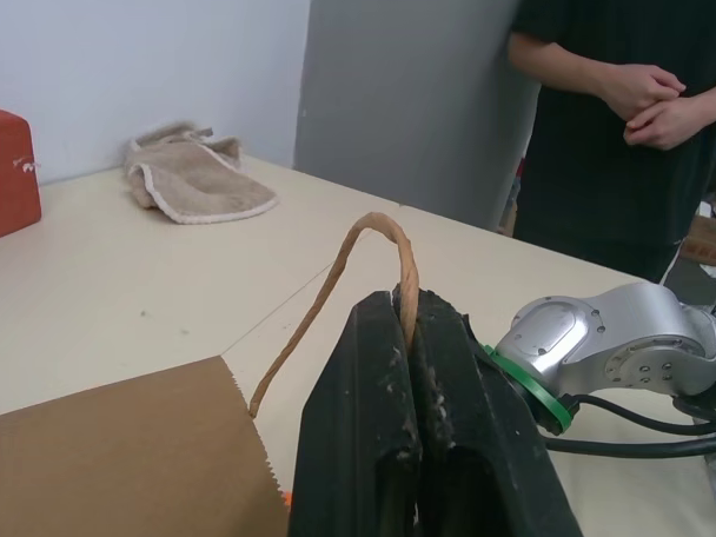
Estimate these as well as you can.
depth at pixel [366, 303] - 3 inches
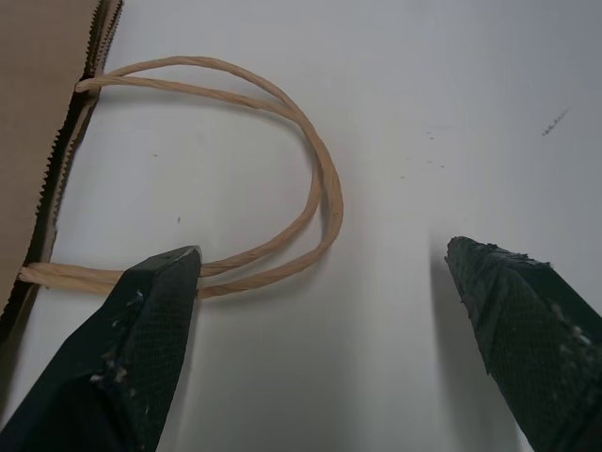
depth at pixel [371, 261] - 4 inches
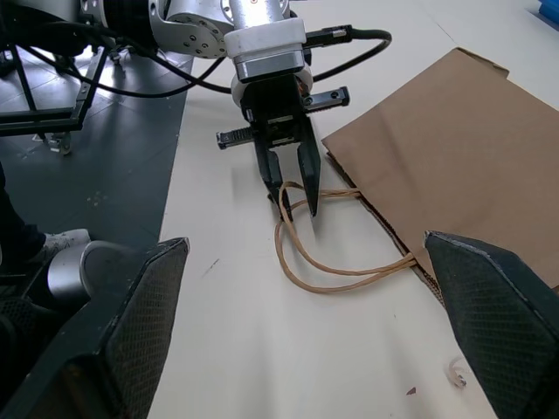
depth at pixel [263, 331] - 9 inches
